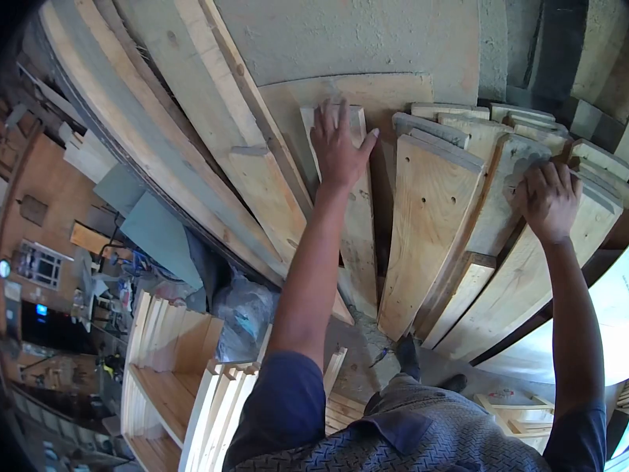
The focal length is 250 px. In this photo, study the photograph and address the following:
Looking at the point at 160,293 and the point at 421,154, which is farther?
the point at 160,293

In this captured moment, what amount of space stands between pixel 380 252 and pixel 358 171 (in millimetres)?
495

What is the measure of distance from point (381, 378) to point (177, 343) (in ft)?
3.404

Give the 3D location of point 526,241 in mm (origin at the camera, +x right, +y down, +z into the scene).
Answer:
(390, 8, 327)

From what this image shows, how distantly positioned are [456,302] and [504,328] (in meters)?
0.199

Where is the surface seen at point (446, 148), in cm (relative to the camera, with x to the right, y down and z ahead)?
(19.2, -13.2, 30.8)

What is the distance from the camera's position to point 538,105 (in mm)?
333

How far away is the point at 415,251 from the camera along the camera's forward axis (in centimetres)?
52.2

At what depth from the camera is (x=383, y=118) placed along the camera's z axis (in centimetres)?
44.6

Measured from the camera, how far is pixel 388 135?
18.26 inches

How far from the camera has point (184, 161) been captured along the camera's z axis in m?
0.551

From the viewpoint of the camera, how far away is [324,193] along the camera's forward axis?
37.7 centimetres

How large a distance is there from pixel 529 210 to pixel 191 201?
3.191 ft

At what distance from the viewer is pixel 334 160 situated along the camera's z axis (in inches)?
14.82

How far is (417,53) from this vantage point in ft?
0.905

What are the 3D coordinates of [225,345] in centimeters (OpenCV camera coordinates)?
(-59.0, 70.0, 140.1)

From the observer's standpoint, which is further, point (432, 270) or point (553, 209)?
point (432, 270)

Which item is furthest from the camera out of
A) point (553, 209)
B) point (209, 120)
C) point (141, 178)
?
point (141, 178)

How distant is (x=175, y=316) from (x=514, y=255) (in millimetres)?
938

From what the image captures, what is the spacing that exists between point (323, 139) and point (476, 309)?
63.1 centimetres

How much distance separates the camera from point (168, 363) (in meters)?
0.658

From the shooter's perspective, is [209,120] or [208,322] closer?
[209,120]

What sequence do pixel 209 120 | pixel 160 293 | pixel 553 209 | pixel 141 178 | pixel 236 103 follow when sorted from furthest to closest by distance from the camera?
pixel 160 293, pixel 141 178, pixel 209 120, pixel 236 103, pixel 553 209
